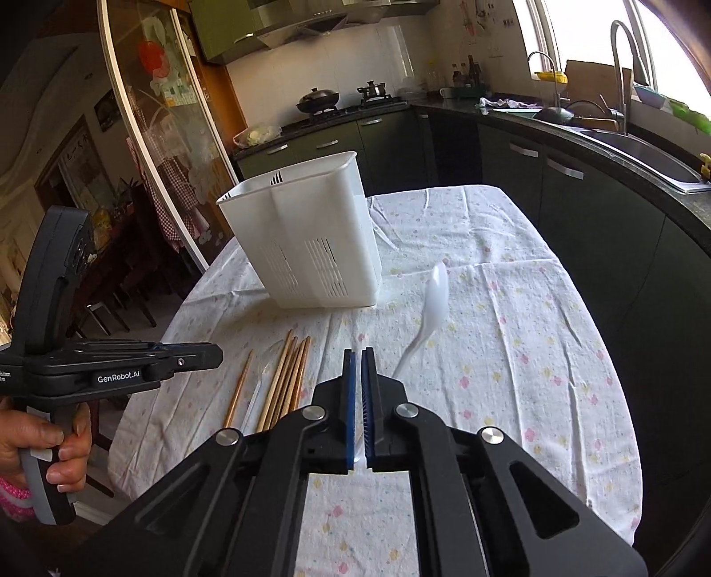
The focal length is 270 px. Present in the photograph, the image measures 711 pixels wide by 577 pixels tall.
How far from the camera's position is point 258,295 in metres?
0.382

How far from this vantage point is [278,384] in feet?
0.838

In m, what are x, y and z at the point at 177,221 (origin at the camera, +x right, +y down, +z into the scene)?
(-0.774, -0.318, 0.999)

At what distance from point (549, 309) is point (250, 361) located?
1.088 feet

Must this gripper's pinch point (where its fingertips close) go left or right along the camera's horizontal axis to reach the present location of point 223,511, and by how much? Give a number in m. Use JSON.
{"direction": "left", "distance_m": 0.030}

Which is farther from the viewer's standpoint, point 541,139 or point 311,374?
point 541,139

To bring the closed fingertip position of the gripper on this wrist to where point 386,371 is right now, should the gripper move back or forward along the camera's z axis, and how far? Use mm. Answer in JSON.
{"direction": "forward", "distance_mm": 111}

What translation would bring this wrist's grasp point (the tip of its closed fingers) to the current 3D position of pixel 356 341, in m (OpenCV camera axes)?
(0.002, 0.013, 0.145)

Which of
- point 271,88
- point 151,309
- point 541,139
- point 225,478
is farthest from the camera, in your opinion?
point 151,309

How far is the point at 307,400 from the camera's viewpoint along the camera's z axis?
23.9cm

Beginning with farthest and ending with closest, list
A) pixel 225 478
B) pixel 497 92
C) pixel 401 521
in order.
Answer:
pixel 497 92
pixel 401 521
pixel 225 478

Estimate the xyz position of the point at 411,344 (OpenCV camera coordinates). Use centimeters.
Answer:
(5.4, 4.8, 24.8)

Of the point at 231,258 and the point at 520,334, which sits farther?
the point at 231,258

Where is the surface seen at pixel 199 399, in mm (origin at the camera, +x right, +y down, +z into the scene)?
(-177, 122, 263)

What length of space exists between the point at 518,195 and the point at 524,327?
728 mm

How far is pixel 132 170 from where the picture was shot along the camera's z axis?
1896mm

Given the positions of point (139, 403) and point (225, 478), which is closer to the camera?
point (225, 478)

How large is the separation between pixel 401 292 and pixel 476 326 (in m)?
0.094

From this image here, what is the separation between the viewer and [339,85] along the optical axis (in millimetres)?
1788

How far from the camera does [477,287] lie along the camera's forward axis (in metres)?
0.282

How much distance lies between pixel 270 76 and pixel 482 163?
191.5 centimetres

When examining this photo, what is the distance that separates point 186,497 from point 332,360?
0.222 m

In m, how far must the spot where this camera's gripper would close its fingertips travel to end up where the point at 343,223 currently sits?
0.144

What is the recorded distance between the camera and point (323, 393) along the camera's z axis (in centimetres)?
9.3

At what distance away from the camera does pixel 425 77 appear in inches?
68.22

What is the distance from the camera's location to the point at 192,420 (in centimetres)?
24.3

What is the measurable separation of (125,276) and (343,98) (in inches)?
100.79
